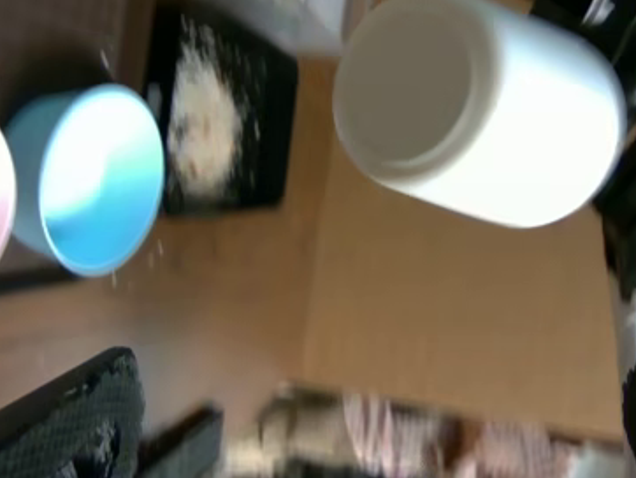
Prompt: For alignment with the cup located at column 478, row 106, what lateral step should the arm take? Tell me briefly.
Response: Something like 24 millimetres right.

Prompt: From the fingertips, how far forward (along the gripper axis) is the cup located at column 478, row 106? Tell me briefly.
Response: About 64 millimetres.

